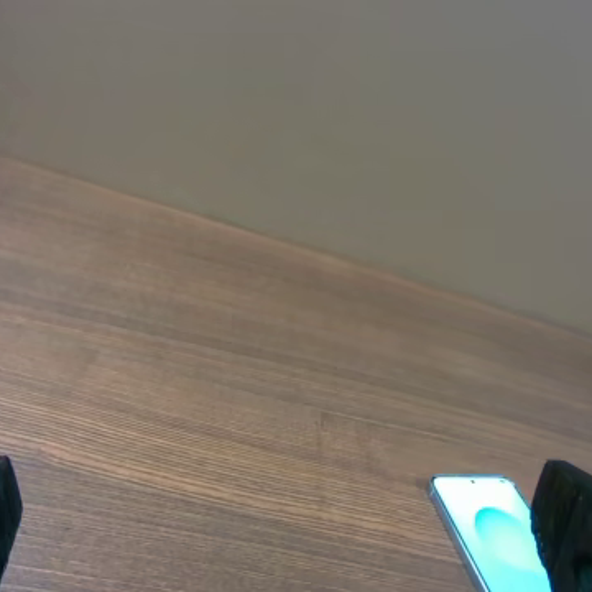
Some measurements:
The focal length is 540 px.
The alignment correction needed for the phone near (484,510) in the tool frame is 13.0 cm right and 20.6 cm down.
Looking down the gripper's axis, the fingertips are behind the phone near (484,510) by 18.0 cm.
